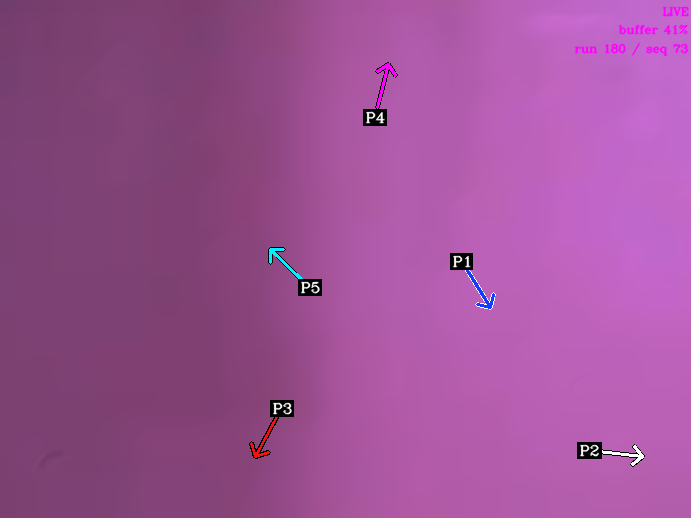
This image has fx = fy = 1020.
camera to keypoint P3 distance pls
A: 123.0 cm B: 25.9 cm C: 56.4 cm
C
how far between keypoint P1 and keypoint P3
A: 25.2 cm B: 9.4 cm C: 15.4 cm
C
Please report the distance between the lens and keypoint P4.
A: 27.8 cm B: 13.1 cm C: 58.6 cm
C
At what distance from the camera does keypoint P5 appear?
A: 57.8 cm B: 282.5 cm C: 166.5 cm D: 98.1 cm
A
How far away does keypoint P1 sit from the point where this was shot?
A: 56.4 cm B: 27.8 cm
A
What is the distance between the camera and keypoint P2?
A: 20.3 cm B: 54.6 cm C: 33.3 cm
B
